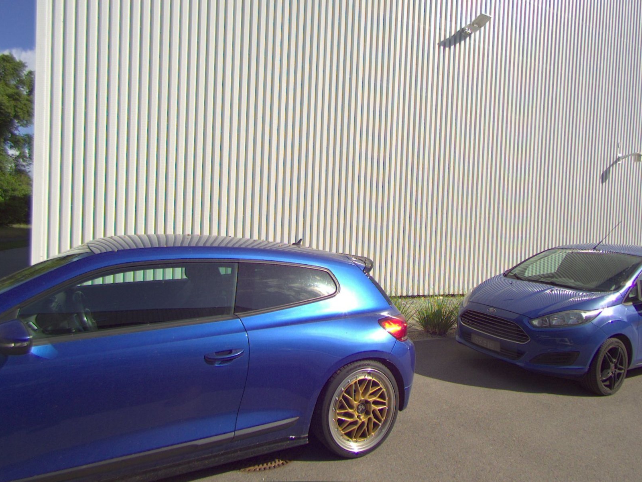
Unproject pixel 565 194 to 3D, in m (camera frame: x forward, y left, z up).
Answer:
(11.10, -6.74, 1.24)

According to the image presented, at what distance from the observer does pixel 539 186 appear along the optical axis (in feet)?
34.9

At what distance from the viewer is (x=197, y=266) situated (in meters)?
2.32

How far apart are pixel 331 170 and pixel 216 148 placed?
7.45ft

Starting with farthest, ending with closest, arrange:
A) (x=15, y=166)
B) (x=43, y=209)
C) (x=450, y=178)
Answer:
(x=15, y=166), (x=450, y=178), (x=43, y=209)

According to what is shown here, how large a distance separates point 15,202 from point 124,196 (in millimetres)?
54649

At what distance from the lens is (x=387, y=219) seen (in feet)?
27.7

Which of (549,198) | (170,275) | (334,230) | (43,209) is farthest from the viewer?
(549,198)

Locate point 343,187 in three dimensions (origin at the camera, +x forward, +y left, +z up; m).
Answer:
(7.97, -0.45, 1.04)

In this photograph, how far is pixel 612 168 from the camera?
12.1 metres

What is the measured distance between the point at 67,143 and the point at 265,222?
3.32 metres

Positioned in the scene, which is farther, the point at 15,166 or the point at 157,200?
the point at 15,166

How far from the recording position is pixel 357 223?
810 cm

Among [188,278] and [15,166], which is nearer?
[188,278]

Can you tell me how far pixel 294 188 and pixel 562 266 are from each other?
4.55m

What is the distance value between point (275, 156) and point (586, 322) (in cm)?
535

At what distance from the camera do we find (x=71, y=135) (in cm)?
580

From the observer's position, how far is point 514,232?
33.6 ft

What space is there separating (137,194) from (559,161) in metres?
10.6

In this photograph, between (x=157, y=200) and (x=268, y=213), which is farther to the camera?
(x=268, y=213)

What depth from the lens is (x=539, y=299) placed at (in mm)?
4255

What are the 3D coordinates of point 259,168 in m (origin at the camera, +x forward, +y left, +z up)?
(7.17, 1.12, 1.26)

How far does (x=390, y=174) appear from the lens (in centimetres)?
843
